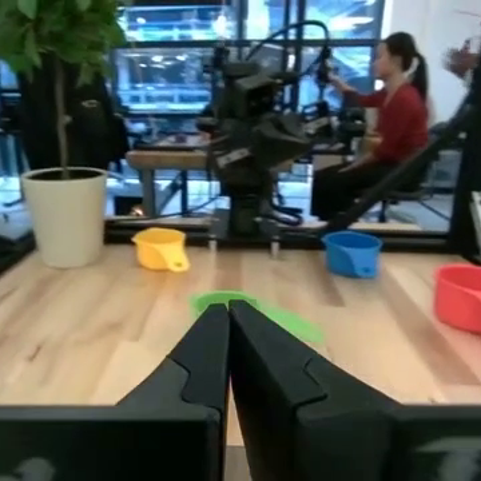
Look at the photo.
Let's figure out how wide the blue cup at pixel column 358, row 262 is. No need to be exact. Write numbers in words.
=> seven centimetres
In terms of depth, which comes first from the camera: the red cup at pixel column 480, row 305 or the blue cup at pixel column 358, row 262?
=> the red cup
